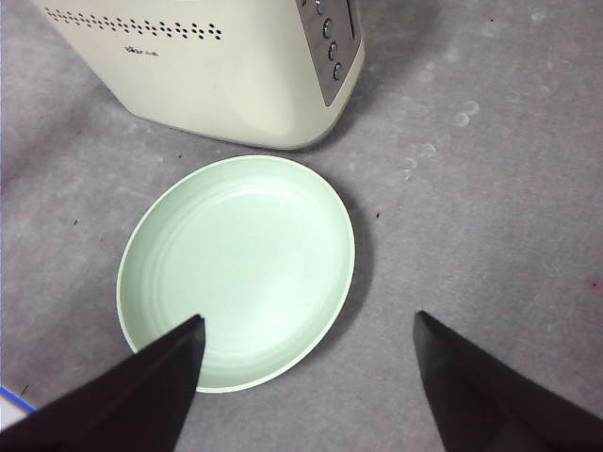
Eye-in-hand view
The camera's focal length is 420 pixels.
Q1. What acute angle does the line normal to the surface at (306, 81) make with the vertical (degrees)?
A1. 89

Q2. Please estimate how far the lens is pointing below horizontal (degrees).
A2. 60

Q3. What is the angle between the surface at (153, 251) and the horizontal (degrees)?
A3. 39

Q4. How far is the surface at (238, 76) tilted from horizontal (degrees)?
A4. 89

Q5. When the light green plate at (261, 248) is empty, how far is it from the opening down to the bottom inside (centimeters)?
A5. 2.3

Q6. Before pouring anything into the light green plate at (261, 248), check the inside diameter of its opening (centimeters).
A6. 18.7

